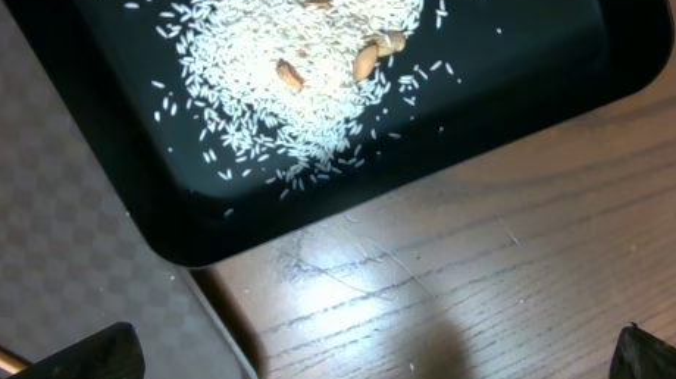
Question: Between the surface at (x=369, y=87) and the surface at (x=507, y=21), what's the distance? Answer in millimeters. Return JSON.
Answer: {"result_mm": 80}

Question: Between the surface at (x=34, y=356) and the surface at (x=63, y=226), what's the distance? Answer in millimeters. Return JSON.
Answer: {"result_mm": 96}

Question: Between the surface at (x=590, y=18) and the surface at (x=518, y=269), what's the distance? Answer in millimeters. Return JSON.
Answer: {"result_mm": 148}

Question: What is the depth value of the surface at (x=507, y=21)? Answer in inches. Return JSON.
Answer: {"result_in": 9.6}

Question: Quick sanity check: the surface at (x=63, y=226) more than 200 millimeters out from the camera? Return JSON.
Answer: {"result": true}

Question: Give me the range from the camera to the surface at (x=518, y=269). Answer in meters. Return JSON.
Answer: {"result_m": 0.286}

